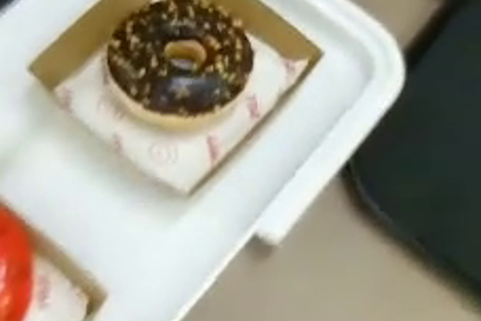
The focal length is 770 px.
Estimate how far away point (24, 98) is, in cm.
47.3
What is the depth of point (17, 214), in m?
0.443
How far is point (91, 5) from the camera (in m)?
0.507
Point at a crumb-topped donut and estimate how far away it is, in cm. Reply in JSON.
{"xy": [182, 55], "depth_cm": 48.1}
